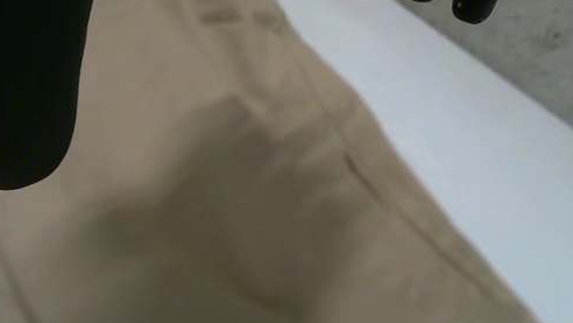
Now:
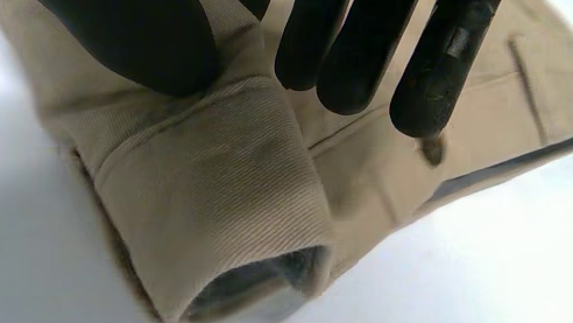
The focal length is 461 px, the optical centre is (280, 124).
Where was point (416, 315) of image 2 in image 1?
out of view
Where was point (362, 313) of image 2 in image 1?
out of view
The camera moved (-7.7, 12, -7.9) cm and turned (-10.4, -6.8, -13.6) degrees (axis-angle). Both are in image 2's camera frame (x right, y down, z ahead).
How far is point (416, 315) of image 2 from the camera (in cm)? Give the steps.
Same point in image 1: out of view, so can't triangulate
Depth by eye ≈ 19.9 cm
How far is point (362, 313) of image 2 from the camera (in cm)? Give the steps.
Same point in image 1: out of view, so can't triangulate
Depth by eye ≈ 19.0 cm
